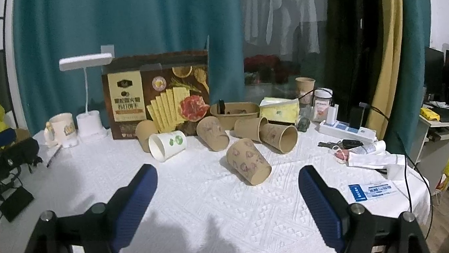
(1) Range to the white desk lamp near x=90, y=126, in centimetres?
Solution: 66.4 centimetres
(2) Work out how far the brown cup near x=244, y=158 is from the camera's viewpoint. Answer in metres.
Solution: 0.451 metres
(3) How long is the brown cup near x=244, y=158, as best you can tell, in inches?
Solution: 4.5 inches
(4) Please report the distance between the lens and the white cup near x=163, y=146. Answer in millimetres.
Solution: 532 millimetres
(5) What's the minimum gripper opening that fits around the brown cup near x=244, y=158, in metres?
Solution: 0.066 metres
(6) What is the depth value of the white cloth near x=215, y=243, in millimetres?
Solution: 300 millimetres
